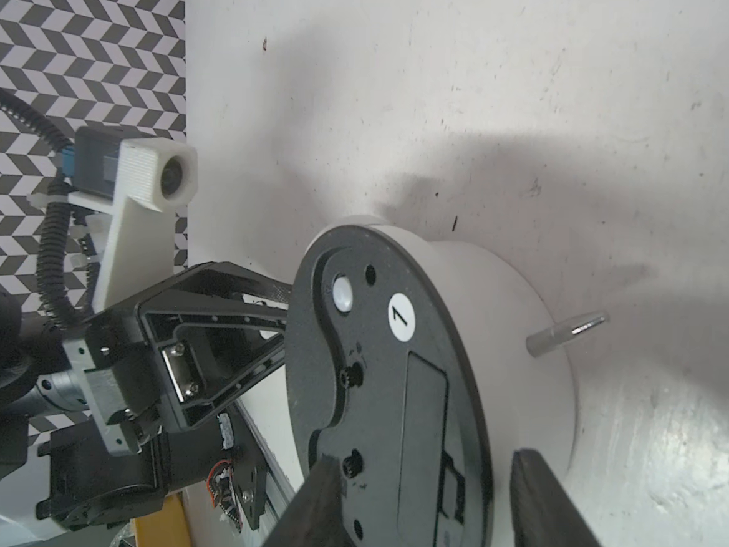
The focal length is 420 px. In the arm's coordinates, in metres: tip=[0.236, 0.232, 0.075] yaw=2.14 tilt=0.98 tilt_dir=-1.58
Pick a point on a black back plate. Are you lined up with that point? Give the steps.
Black back plate: pixel (387, 399)
Spot straight below the gripper: (422, 466)
Offset right in the image: about -0.014 m
Offset up in the image: about 0.011 m
Image right, in the arm's axes = (cos(yaw), sin(yaw)) = (cos(2.14), sin(2.14)) = (-0.539, 0.842)
Image up, in the arm's axes = (-sin(yaw), cos(yaw)) = (-0.842, -0.539)
Move = offset right * image right + offset up * image up = -0.014 * (-0.539, 0.842) + 0.011 * (-0.842, -0.539) = (-0.002, -0.018) m
New position = tip + move = (0.236, 0.232) + (-0.002, -0.018) = (0.234, 0.214) m
Length of the move = sqrt((-0.002)^2 + (-0.018)^2) = 0.018 m
Lined up (within 0.02 m)? 0.018 < 0.02, so yes
